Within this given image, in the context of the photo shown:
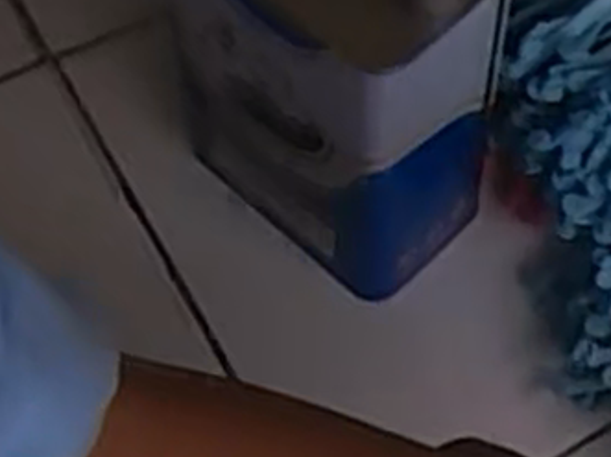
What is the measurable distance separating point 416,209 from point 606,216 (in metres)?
0.109

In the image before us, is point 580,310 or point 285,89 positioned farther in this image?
point 580,310

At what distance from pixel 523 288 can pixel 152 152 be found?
24.8 centimetres

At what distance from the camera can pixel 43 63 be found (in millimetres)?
898

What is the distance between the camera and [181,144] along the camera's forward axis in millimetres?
866

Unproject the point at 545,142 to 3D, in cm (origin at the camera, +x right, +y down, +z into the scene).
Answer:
(13.1, -4.7, 74.3)

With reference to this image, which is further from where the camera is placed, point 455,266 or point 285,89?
point 455,266

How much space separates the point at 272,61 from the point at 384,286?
0.186 meters

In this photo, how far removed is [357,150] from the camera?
0.678 m

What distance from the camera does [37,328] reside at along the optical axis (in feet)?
1.064

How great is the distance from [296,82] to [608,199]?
0.638 feet

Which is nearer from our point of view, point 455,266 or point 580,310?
point 580,310

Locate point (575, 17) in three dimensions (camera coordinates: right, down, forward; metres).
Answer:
(0.147, -0.115, 0.735)

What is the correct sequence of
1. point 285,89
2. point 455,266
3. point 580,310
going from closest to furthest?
point 285,89 → point 580,310 → point 455,266

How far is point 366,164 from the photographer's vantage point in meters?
0.684

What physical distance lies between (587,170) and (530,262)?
0.078 metres

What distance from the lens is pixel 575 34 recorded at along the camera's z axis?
0.736 m

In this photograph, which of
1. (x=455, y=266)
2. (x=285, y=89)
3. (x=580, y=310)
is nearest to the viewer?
(x=285, y=89)

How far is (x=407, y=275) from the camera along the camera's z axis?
2.639 ft

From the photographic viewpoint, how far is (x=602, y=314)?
2.437 ft

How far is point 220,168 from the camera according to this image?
2.788 ft

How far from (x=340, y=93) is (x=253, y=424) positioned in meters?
0.314

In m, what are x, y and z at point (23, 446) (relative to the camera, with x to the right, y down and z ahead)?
(-0.064, 0.049, 0.322)
